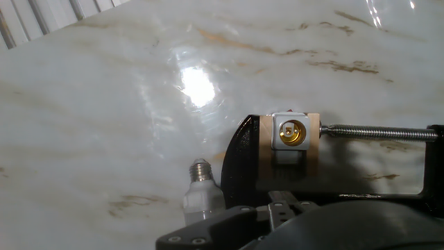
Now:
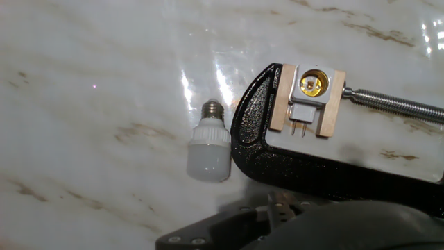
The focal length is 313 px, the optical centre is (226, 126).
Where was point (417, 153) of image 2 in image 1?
[398, 171]
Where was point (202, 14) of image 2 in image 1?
[172, 77]
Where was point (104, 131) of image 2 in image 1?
[96, 209]
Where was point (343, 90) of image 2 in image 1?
[320, 130]
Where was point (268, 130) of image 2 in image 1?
[256, 177]
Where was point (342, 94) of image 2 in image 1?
[319, 134]
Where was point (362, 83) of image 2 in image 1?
[336, 116]
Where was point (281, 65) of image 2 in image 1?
[258, 117]
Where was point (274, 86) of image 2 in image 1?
[255, 137]
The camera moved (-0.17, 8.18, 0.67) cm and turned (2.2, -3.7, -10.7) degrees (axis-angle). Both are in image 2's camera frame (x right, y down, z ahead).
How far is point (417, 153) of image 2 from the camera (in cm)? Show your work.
In image 1: (398, 171)
Lens distortion: small
Without the rotation = (398, 171) rotated by (-2.2, 3.7, 10.7) degrees = (414, 220)
Shift in y = 220 - 153 = 67 px
Pixels from centre = 220 - 126 = 94 px
Depth = (focal length * move down - pixels from centre * move ahead) / shift = (313 * 8.18 - 94 * 0.67) / 67 = (2560.34 - 62.98) / 67 = 2497.36 / 67 = 37.3 cm
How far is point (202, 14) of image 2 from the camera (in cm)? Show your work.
In image 1: (172, 77)
Lens distortion: small
Without the rotation = (172, 77) rotated by (-2.2, 3.7, 10.7) degrees = (201, 82)
Shift in y = 82 - 14 = 68 px
Pixels from centre = 82 - 126 = -44 px
Depth = (focal length * move down - pixels from centre * move ahead) / shift = (313 * 8.18 - (-44) * 0.67) / 68 = (2560.34 - (-29.48)) / 68 = 2589.82 / 68 = 38.1 cm
